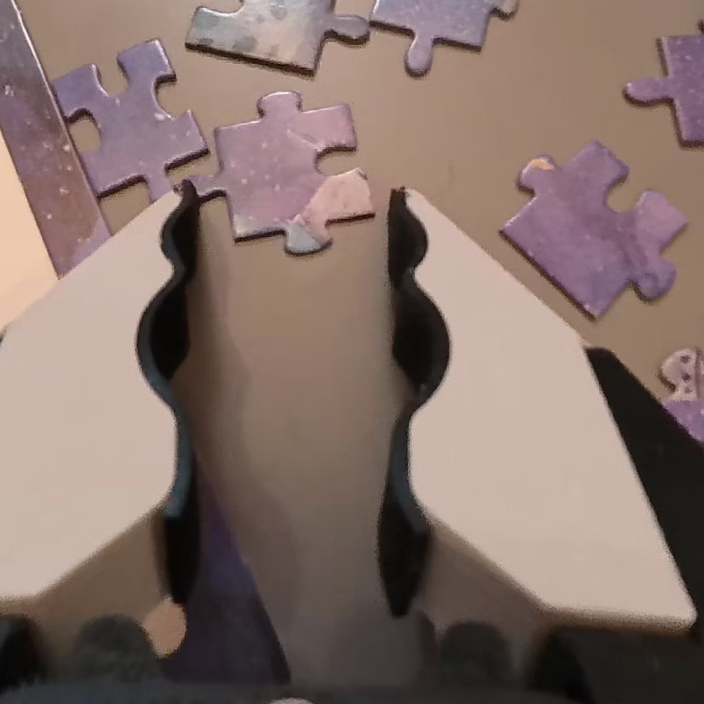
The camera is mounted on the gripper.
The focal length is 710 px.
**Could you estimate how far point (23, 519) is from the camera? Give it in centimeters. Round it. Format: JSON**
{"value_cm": 7}

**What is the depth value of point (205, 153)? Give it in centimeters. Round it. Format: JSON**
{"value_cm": 15}

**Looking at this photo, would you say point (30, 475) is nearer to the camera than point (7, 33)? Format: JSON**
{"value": true}

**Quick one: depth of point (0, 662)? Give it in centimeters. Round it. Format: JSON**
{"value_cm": 6}

